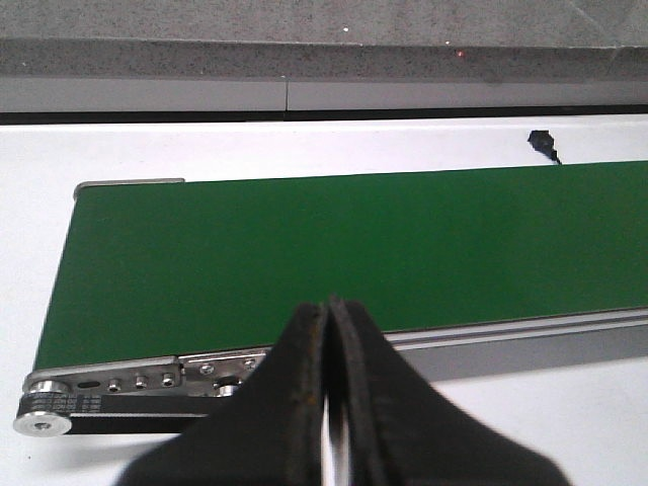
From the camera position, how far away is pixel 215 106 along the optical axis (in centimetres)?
56.1

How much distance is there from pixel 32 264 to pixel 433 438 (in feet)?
1.38

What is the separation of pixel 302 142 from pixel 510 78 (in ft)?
0.83

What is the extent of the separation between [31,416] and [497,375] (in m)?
0.30

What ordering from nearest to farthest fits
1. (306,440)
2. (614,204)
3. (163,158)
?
1. (306,440)
2. (614,204)
3. (163,158)

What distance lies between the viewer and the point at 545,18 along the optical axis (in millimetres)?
608

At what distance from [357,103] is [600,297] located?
0.35m

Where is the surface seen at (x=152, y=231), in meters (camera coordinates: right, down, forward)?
(-0.121, 0.008, 0.350)

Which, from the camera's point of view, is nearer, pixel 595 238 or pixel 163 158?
pixel 595 238

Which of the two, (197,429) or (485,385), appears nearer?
(197,429)

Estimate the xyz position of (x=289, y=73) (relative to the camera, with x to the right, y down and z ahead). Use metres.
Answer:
(-0.038, -0.158, 0.534)

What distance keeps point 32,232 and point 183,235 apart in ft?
0.55

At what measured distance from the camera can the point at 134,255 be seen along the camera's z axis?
334 mm

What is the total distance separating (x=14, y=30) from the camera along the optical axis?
475 millimetres

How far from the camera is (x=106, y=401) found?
270mm

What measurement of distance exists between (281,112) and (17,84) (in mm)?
271

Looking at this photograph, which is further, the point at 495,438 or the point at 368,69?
the point at 368,69

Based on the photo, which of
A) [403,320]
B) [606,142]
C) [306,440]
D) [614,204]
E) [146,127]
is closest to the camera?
[306,440]

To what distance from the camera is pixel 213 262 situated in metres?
0.34

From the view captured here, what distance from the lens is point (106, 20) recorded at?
0.50 metres

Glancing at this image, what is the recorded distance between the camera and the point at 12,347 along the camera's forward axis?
354 millimetres

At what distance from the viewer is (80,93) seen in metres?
0.52

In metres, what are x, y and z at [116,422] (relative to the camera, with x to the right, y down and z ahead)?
(-0.117, 0.114, 0.283)
